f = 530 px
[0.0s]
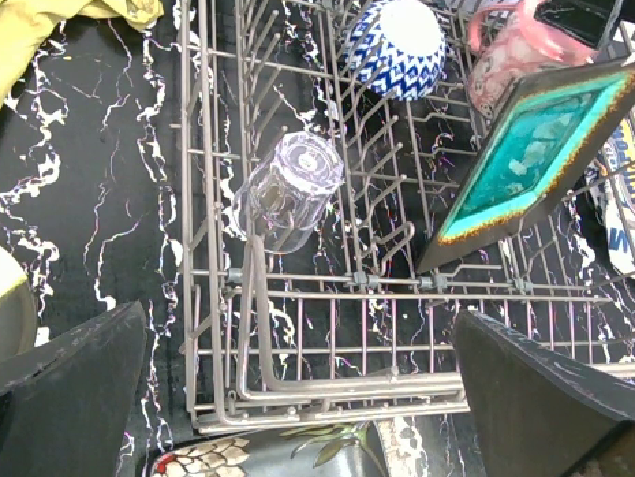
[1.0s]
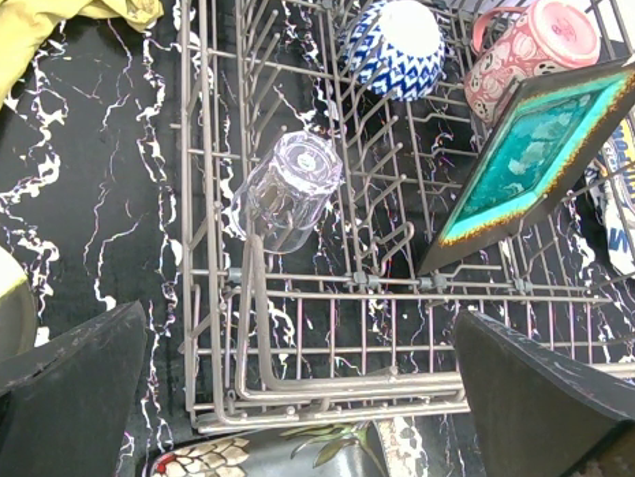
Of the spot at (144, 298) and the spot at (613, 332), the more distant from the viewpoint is the spot at (613, 332).
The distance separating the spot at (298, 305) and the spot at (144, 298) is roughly 13 cm.
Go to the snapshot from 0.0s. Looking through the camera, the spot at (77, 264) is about 42 cm away.
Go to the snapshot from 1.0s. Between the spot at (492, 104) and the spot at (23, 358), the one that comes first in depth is the spot at (23, 358).
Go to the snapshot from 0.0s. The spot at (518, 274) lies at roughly 60 cm from the camera.
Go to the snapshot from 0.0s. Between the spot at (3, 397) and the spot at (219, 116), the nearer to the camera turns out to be the spot at (3, 397).
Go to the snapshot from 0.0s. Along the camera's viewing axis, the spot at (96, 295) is 42 cm out.
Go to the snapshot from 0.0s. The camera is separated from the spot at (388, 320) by 52 cm.
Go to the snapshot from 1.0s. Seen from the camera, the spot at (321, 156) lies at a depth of 36 cm.
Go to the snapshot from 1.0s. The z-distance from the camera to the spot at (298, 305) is 48 cm.
